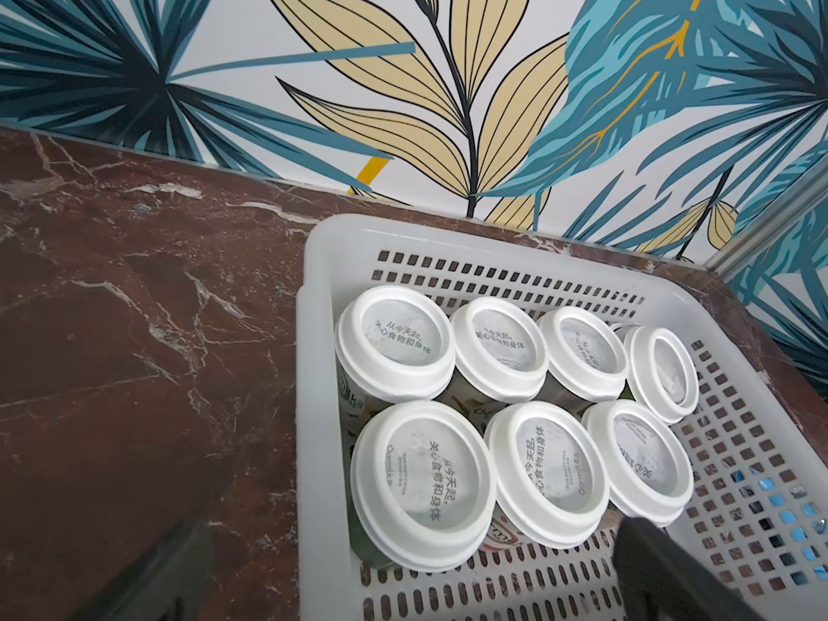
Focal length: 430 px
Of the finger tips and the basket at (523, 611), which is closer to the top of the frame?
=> The finger tips
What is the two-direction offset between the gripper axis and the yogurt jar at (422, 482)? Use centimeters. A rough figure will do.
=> Right 1 centimeter, down 8 centimeters
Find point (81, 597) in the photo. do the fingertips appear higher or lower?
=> Higher
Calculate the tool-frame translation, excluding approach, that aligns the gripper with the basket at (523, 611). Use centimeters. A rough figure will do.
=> Right 7 centimeters, then down 19 centimeters
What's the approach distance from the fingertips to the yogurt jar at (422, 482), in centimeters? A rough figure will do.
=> About 8 centimeters
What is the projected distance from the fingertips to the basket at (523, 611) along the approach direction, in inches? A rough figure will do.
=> About 3 inches
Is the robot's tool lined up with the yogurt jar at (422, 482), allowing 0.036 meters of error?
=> No
